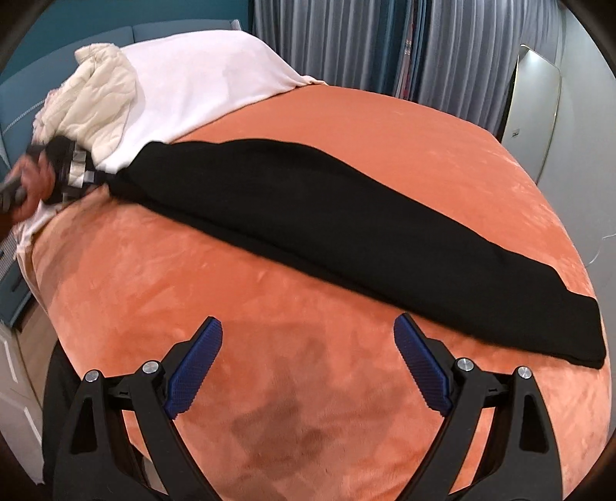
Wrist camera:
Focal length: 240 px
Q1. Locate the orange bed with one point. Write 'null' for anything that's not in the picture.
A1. (269,347)

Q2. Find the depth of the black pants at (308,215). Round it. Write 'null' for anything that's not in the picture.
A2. About 28 centimeters

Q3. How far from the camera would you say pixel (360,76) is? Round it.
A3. About 160 centimeters

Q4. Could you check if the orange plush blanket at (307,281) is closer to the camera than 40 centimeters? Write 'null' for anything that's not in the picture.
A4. Yes

